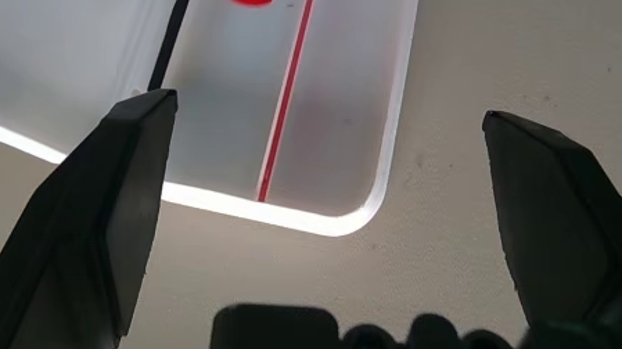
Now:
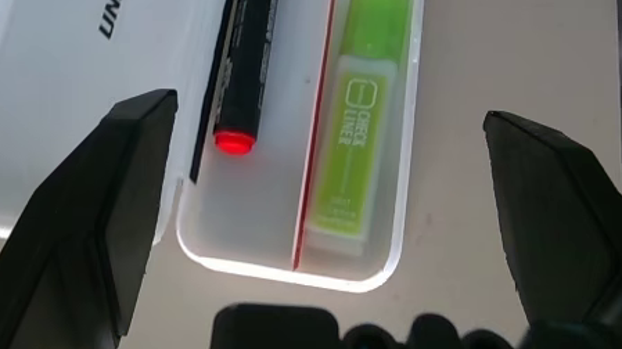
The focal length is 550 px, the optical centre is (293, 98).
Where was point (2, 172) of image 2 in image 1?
out of view
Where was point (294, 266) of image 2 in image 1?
[259, 197]
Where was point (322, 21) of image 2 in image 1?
out of view
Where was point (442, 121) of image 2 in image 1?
[441, 57]
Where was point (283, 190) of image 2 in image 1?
[254, 117]
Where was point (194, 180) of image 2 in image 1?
hidden
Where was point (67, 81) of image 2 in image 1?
out of view
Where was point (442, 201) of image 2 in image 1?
[435, 142]
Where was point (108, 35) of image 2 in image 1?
out of view
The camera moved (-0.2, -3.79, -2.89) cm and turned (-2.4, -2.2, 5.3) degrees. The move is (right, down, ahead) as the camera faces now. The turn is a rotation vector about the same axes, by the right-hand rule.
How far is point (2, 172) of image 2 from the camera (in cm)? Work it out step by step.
Same point in image 1: out of view, so can't triangulate
Estimated depth ≈ 16.1 cm
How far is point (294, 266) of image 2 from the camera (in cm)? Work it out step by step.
Same point in image 1: (259, 197)
Lens distortion: small
With the camera's turn undone = (259, 197) rotated by (2.4, 2.2, -5.3) degrees = (288, 175)
Shift in y = 175 − 266 = -91 px
Pixels from centre = 175 − 98 = 77 px
Depth = (focal length × move down − pixels from centre × move ahead) / shift = (550 × (-3.79) − 77 × (-2.89)) / (-91) = (-2084.5 − (-222.53)) / (-91) = -1861.97 / (-91) = 20.5 cm
